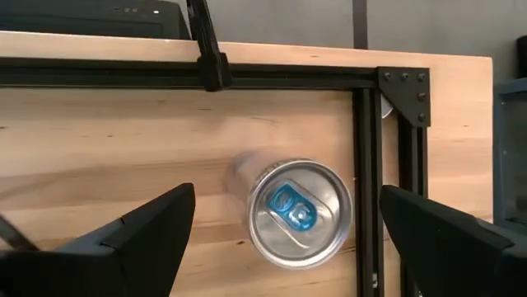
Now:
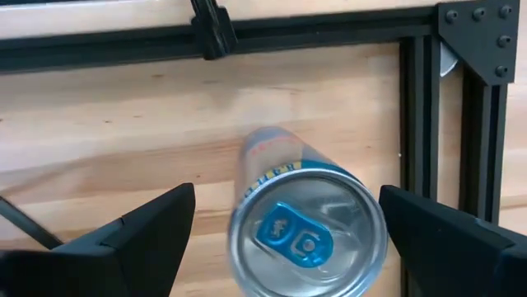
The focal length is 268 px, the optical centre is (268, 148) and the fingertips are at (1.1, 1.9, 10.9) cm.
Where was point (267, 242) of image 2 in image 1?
[275, 209]
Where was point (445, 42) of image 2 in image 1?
[383, 94]
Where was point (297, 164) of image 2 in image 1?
[297, 158]
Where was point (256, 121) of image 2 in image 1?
[241, 145]
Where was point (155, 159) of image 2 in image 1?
[150, 172]
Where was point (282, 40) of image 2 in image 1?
[267, 81]
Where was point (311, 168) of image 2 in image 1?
[307, 160]
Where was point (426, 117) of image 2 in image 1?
[373, 148]
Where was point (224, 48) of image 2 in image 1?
[223, 83]
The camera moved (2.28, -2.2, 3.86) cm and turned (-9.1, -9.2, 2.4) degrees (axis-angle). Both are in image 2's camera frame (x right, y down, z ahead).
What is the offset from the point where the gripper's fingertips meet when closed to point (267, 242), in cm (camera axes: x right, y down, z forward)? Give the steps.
Match in image 1: (275, 209)
Lens distortion: small
With the camera's turn undone = (275, 209) rotated by (9.1, 9.2, -2.4) degrees = (320, 165)
Disparity in y = 165 - 242 = -77 px
Pixels from centre = 165 - 148 = 17 px
Depth = (focal length * move down - pixels from centre * move ahead) / disparity = (268 * (-2.2) - 17 * 3.86) / (-77) = (-589.6 - 65.62) / (-77) = -655.22 / (-77) = 8.5 cm
Right of the camera = (x - centre x) * depth / focal length = (267 - 268) * 8.5 / 268 = 0.0 cm
Down from the camera = (y - centre y) * depth / focal length = (242 - 148) * 8.5 / 268 = 3.0 cm
Offset = (right, down, depth) - fingertips = (0.0, 3.0, 8.5) - (1.1, 1.9, 10.9) = (-1.1, 1.1, -2.4) cm
Would the fingertips close on that exact spot? maybe
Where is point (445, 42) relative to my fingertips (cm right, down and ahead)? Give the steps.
Match in image 1: (383, 94)
Lens distortion: small
With the camera's turn undone = (383, 94) rotated by (9.1, 9.2, -2.4) degrees = (442, 34)
Disparity in y = 34 - 42 = -8 px, too small to triangulate
Depth by eye ~ 19.0 cm
Right of the camera ~ 12.7 cm
Down from the camera ~ -7.6 cm
Offset = (right, down, depth) - fingertips = (12.7, -7.6, 19.0) - (1.1, 1.9, 10.9) = (11.6, -9.5, 8.1) cm
Would the fingertips close on that exact spot? no
